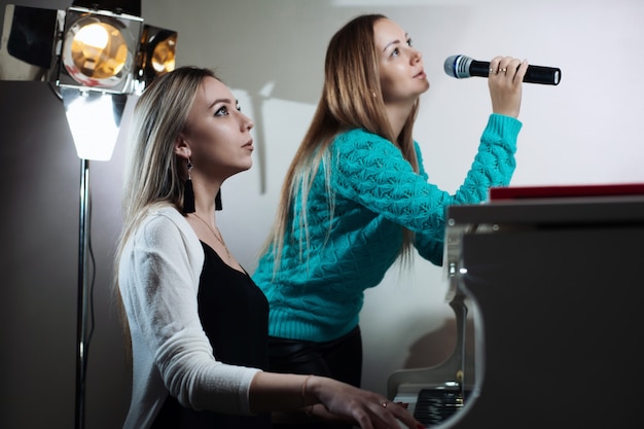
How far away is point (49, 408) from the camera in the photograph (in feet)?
8.16

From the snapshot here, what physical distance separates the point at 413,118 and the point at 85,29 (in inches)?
36.3

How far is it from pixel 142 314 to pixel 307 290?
0.66 m

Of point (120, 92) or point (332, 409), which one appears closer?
point (332, 409)

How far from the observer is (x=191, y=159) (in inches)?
60.1

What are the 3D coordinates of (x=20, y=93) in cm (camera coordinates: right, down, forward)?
(-100, -40, 251)

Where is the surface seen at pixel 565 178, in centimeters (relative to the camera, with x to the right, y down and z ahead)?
(77, -11, 239)

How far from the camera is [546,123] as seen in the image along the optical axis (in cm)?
240

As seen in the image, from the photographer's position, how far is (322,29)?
2523mm

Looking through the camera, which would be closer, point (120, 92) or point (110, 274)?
point (120, 92)

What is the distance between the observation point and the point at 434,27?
246cm

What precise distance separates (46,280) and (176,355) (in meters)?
1.52

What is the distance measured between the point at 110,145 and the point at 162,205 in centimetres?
85

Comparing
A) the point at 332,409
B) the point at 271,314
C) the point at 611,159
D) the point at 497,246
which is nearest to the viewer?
the point at 497,246

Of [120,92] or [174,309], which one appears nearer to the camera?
[174,309]

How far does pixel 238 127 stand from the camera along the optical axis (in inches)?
61.2

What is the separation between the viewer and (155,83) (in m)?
1.55

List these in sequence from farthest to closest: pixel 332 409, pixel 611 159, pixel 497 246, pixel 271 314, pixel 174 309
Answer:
pixel 611 159
pixel 271 314
pixel 174 309
pixel 332 409
pixel 497 246

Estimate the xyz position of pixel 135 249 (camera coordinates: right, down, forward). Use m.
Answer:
(-0.31, 0.06, 1.26)

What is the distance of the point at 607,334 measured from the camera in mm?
727

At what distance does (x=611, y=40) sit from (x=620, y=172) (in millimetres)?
419

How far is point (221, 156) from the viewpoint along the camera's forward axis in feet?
5.00

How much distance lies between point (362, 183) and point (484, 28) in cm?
102
